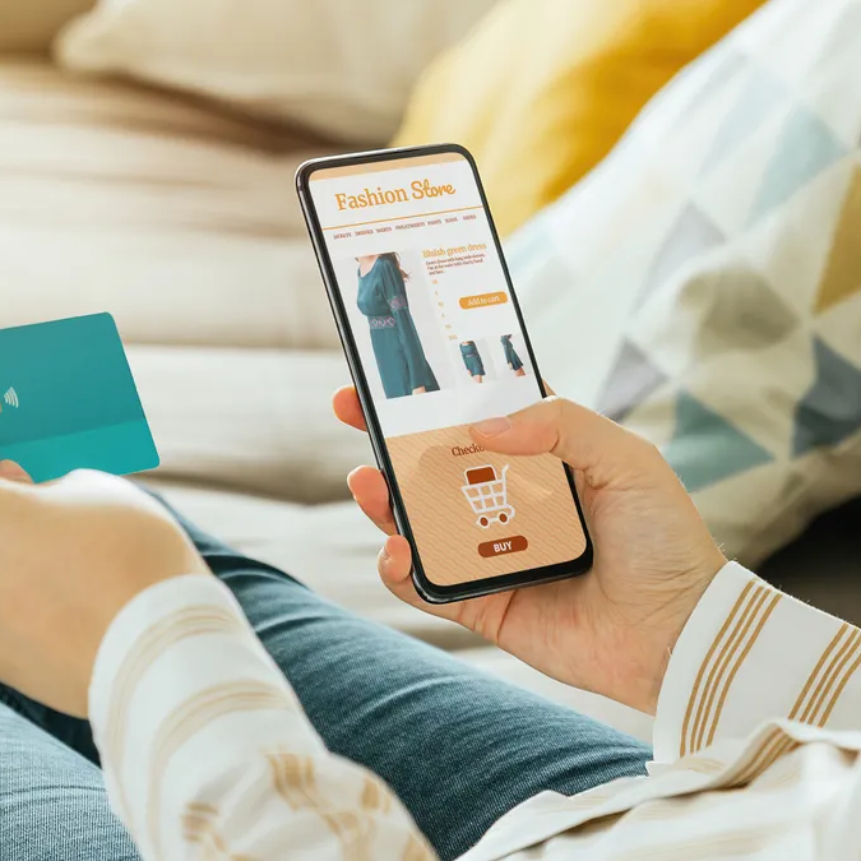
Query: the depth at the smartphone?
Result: around 0.726 metres
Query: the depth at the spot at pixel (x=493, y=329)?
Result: around 0.736 metres
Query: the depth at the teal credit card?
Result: around 0.675 metres
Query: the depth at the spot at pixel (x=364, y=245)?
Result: around 0.726 metres
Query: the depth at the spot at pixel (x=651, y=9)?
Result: around 1.039 metres
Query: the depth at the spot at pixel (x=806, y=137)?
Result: around 0.834 metres
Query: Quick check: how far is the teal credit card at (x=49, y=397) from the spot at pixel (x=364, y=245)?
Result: around 0.127 metres
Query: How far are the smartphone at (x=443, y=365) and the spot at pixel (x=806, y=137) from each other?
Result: around 0.208 metres
